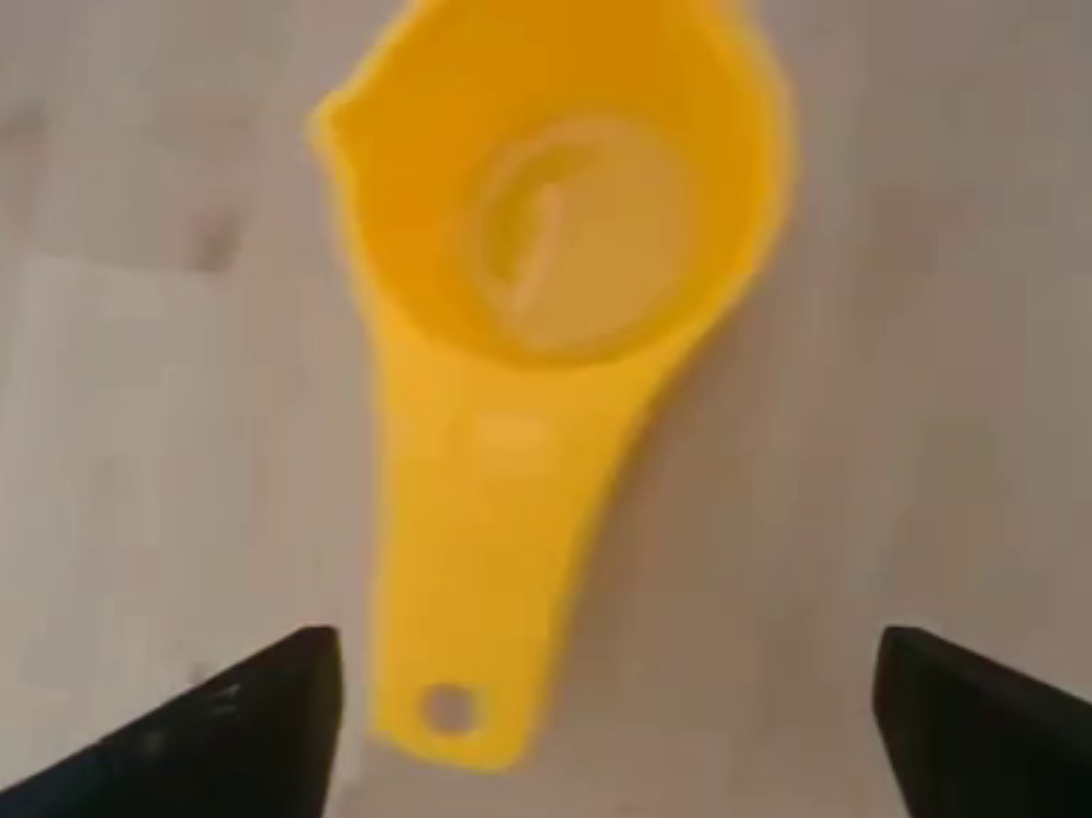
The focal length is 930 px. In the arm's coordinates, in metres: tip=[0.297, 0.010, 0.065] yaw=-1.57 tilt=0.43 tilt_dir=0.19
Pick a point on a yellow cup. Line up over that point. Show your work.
Yellow cup: at (554, 132)
Spot straight below the gripper: (616, 648)
Gap right in the picture ~ -0.011 m
Gap up in the picture ~ 0.099 m
Picture right, in the arm's axes = (cos(yaw), sin(yaw)) = (cos(-1.57), sin(-1.57)) = (0.001, -1.000)
Picture up, in the arm's axes = (-sin(yaw), cos(yaw)) = (1.000, 0.001)
Move = gap right * picture right + gap up * picture up = -0.011 * (0.001, -1.000) + 0.099 * (1.000, 0.001) = (0.099, 0.011) m
New position = tip + move = (0.297, 0.010) + (0.099, 0.011) = (0.396, 0.021) m
Distance to move = sqrt(0.099**2 + 0.011**2) = 0.100 m
Lined up to begin with (within 0.02 m)? 0.100 >= 0.02, so no
